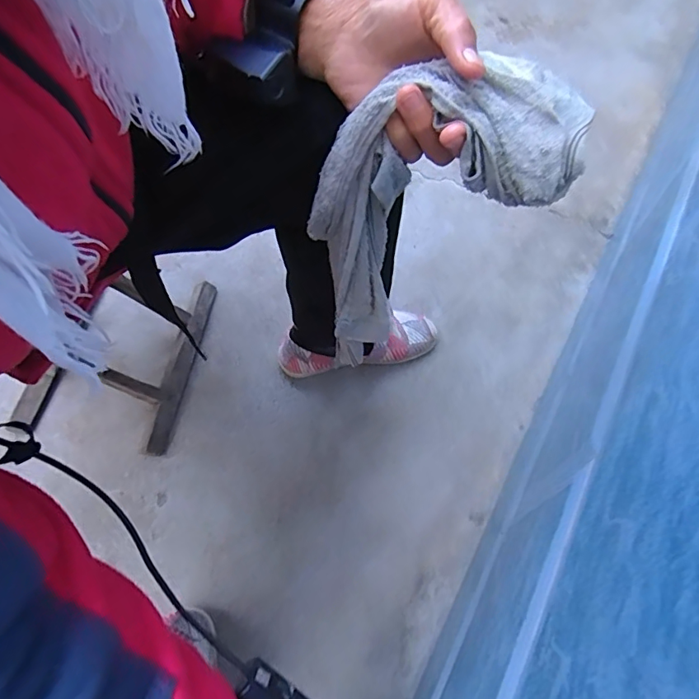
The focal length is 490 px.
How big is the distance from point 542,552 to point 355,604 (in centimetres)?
34.5

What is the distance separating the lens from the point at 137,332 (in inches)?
30.20

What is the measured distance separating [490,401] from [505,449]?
7.3 cm

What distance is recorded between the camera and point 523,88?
0.269 m

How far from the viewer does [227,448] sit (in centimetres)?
68.8

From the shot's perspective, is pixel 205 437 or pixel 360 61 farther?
pixel 205 437

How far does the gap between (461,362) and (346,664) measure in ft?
1.402

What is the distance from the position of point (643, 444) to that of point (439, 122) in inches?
8.02

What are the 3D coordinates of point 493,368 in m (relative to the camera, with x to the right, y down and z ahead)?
(0.218, 0.028, 0.740)

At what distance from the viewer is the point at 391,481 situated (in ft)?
2.171

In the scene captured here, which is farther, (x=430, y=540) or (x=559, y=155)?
(x=430, y=540)

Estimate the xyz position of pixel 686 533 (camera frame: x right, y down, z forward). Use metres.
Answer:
(0.116, 0.063, 0.167)

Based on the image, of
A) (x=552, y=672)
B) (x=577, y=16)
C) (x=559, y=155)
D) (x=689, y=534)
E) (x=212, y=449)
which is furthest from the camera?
(x=577, y=16)

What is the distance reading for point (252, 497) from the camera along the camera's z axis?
65.9cm

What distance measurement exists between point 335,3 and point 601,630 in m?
0.353

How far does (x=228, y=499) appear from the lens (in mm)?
658

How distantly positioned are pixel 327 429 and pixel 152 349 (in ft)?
1.016

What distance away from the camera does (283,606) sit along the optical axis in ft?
1.941

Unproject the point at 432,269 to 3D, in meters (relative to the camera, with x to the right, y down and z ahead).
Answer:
(0.141, -0.137, 0.830)

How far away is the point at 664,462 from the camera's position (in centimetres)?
21.0

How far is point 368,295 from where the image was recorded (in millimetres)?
402

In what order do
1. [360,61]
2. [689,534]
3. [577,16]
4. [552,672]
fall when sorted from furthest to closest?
[577,16], [360,61], [552,672], [689,534]

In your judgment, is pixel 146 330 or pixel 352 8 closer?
pixel 352 8
